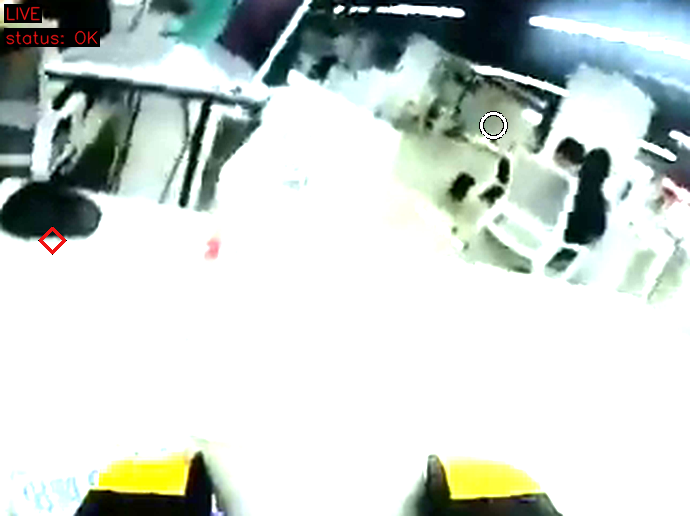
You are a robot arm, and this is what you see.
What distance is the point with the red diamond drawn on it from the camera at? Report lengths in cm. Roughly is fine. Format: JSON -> {"estimate_cm": 35}
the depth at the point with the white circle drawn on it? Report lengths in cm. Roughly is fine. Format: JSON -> {"estimate_cm": 484}
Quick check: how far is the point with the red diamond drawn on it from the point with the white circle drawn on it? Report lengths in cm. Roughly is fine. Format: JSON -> {"estimate_cm": 512}
